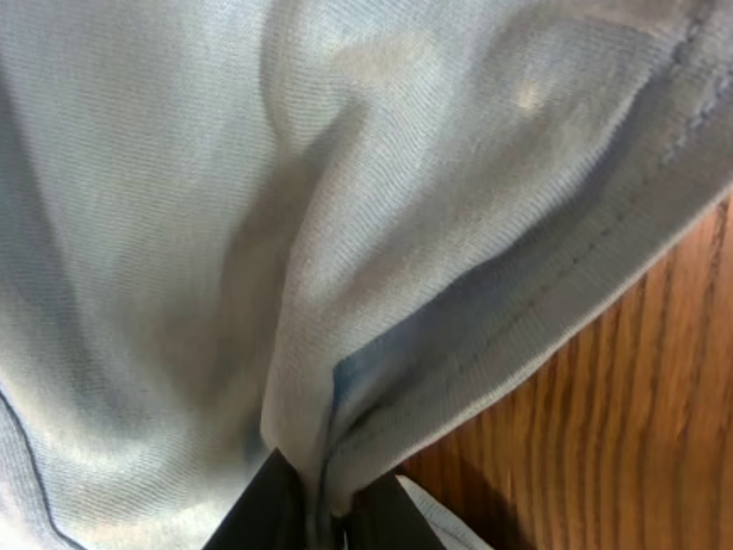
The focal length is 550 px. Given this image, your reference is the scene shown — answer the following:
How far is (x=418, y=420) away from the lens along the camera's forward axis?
0.351ft

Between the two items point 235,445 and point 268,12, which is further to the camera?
point 235,445

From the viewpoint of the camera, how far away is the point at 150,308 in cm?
10.2

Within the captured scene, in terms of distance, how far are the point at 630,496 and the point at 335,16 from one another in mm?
117

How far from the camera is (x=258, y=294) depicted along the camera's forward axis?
0.101 m

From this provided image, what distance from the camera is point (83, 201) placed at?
0.093m

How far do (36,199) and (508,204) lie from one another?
0.081 metres

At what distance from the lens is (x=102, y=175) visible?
9.1 centimetres

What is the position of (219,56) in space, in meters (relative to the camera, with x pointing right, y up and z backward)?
(-0.023, 0.035, -0.086)

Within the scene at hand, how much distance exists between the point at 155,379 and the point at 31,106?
5.5cm

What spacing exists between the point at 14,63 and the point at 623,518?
15.2 centimetres

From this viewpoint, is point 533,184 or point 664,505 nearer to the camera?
point 533,184

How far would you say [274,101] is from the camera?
3.48 inches

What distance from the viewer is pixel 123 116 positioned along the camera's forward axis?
0.088 metres

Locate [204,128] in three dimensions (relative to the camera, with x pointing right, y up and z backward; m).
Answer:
(-0.027, 0.024, -0.090)

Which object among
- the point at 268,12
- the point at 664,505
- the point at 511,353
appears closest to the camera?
the point at 268,12

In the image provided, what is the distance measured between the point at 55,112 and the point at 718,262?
0.119 meters

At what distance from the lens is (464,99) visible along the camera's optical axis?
0.091 meters

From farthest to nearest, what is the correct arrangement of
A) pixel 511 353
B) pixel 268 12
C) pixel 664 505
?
pixel 664 505, pixel 511 353, pixel 268 12

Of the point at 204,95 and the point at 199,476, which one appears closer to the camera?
the point at 204,95

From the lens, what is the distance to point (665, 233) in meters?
0.098

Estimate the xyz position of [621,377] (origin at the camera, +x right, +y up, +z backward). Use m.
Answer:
(0.051, -0.020, -0.113)

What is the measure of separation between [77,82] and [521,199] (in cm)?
7.5
